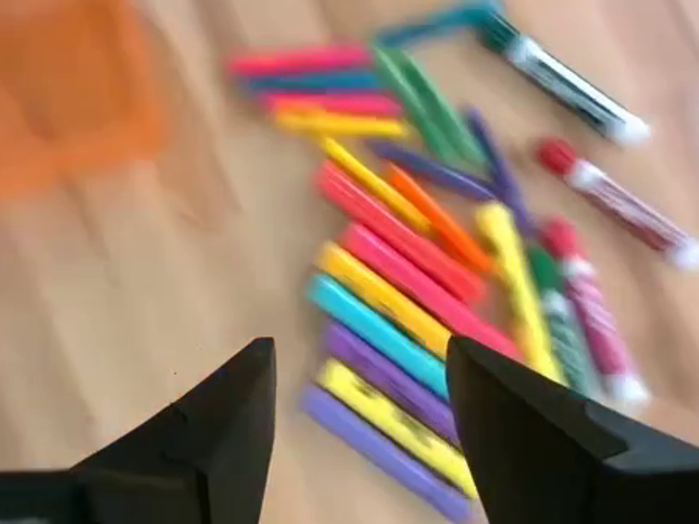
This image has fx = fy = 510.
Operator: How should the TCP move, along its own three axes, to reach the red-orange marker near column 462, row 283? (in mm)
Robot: 73 to the right, 54 down and 186 forward
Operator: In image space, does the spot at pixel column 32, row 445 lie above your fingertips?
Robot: no
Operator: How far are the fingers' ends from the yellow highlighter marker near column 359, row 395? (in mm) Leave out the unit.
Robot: 192
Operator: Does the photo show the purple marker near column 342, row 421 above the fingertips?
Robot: no
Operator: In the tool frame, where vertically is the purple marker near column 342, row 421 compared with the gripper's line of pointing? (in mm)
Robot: 126 down
